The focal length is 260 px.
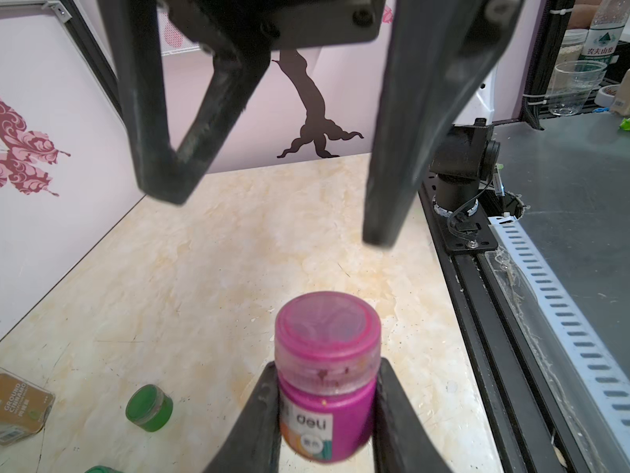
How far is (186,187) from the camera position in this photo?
95mm

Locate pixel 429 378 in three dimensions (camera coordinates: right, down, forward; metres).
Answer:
(0.122, 0.141, 0.282)

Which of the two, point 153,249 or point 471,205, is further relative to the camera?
point 153,249

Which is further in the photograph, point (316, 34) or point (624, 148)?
point (624, 148)

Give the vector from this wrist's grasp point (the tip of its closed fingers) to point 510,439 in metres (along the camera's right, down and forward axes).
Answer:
(0.171, 0.122, 0.140)

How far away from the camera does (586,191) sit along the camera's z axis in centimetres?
42.6

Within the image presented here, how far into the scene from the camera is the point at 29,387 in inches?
12.99

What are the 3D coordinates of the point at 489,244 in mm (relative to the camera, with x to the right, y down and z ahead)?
(254, 10, 376)

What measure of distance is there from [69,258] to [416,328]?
708mm

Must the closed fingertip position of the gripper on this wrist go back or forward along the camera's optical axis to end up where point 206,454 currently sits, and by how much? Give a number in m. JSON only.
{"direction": "forward", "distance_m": 0.182}

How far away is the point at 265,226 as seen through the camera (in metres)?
0.533

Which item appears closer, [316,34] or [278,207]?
[316,34]

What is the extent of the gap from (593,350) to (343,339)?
0.348m

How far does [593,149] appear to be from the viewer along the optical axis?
505mm

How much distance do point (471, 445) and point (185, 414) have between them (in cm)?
29.5

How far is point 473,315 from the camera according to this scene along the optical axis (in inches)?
12.83

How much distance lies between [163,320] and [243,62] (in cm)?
40.8

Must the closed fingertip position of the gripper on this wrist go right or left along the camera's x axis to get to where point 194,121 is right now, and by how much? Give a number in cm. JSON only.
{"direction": "left", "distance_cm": 4.8}

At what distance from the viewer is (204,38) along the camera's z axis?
0.100 meters

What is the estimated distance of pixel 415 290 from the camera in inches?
14.20

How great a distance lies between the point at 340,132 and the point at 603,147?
1.845 ft

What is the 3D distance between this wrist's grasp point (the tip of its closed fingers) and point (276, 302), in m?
0.306

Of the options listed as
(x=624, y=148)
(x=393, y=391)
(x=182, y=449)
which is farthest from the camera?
(x=624, y=148)

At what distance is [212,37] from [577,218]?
53.1 centimetres

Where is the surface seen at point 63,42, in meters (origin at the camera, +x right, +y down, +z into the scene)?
(-0.570, -0.411, 0.599)

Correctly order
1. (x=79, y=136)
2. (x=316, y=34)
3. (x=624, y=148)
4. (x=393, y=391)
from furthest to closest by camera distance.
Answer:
(x=79, y=136) → (x=624, y=148) → (x=316, y=34) → (x=393, y=391)

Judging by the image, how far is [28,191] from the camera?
53.1 cm
